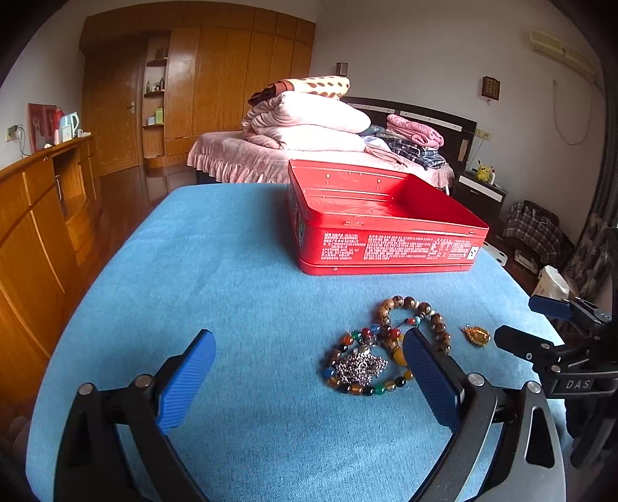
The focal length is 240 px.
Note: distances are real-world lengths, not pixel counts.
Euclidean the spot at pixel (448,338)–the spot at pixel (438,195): 271 millimetres
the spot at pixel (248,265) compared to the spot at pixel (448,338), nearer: the spot at pixel (448,338)
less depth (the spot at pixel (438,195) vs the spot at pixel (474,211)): the spot at pixel (438,195)
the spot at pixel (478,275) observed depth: 271 millimetres
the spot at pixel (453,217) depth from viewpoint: 316 millimetres
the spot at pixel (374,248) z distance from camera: 228 millimetres
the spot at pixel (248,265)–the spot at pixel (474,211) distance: 2237 millimetres
